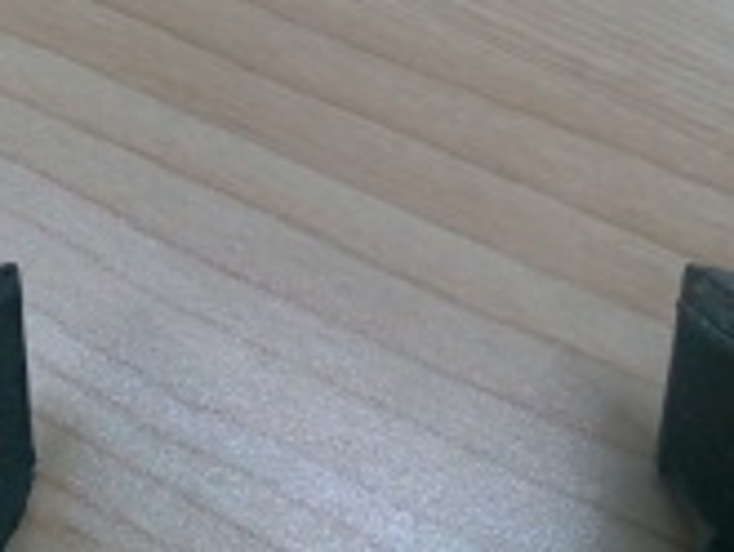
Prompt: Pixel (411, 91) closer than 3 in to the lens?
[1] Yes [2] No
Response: 2

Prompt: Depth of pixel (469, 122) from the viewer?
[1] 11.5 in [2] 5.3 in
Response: 2

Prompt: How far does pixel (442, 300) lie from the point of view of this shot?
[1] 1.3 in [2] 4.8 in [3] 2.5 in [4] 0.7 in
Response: 2

